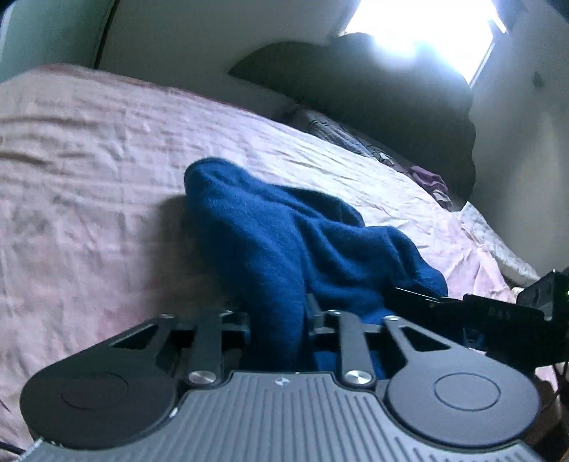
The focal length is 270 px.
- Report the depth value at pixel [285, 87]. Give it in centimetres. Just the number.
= 126.6
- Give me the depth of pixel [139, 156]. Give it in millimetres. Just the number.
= 248
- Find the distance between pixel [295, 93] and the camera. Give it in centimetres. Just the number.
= 129.2
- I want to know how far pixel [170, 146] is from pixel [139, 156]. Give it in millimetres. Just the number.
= 51
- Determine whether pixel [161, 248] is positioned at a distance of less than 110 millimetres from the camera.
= no
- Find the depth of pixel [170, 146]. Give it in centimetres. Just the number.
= 29.1
